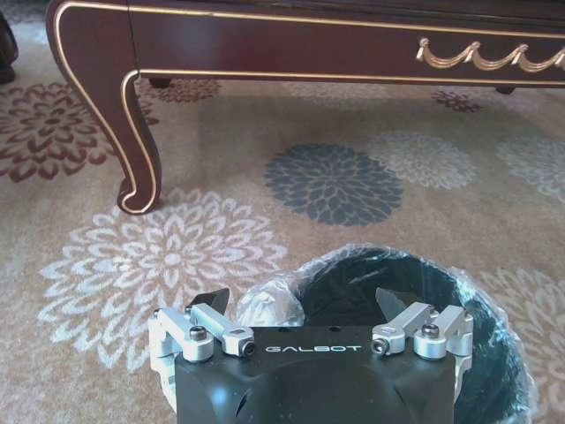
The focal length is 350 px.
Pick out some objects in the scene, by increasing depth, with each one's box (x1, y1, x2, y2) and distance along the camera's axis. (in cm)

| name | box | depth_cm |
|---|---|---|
| clear plastic bag | [237, 245, 538, 424] | 40.2 |
| dark brown wooden table | [47, 0, 565, 214] | 53.1 |

